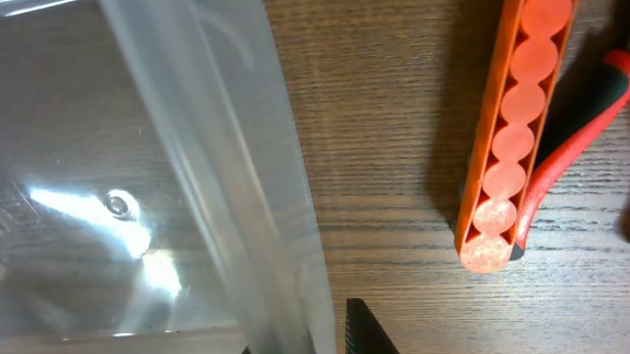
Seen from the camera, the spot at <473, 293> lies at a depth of 17 centimetres.
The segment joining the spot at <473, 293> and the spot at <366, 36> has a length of 13 centimetres.
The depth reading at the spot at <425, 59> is 13 centimetres.
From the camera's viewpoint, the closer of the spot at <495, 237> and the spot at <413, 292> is the spot at <495, 237>.
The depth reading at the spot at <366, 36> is 12 centimetres.
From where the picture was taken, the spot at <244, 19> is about 13 centimetres away.
